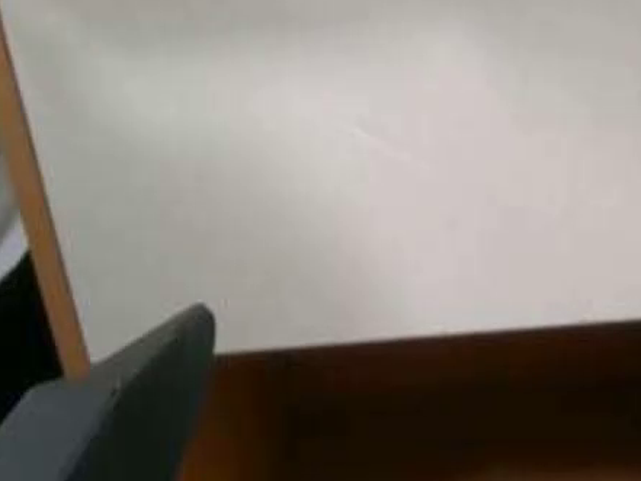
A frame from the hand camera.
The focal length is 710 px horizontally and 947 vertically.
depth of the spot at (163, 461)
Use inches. It's roughly 4.2 inches from the lens.
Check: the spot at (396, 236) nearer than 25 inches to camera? yes
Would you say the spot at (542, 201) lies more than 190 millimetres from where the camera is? yes
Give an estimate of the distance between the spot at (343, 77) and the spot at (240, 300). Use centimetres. They're about 8.6 centimetres apart.
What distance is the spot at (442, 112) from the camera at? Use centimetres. I'd estimate 27.0 centimetres.
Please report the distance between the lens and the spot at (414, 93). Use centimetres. 27.0 centimetres from the camera.
